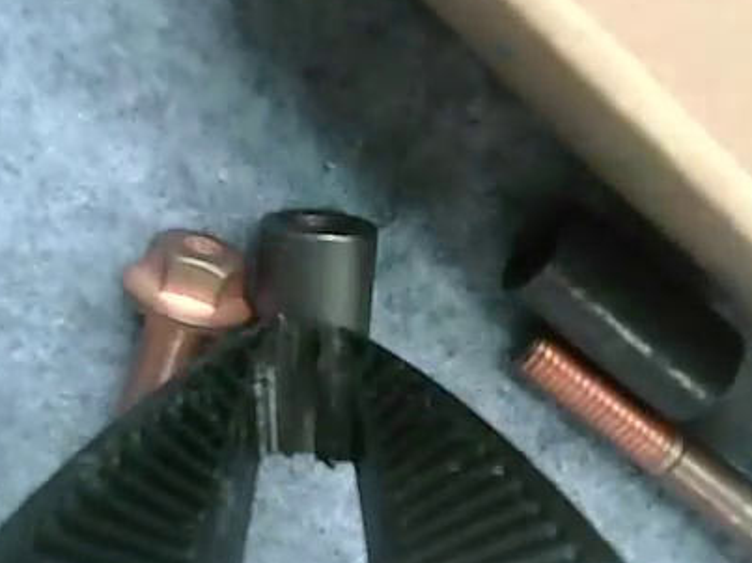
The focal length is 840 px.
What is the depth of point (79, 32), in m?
0.128
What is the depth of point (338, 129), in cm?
13.1
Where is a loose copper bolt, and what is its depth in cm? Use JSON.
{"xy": [187, 282], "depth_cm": 12.3}
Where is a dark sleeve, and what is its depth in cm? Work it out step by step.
Position in the image: (316, 267)
Opposite edges: (247, 255), (374, 277)
Size in pixels = sqrt((374 - 247)^2 + (277 - 255)^2) = 129 px
Actual size: about 1.9 cm
Depth = focal length * actual size / size in pixels = 840 * 1.9 / 129 = 12.4 cm
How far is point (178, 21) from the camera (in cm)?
12.8
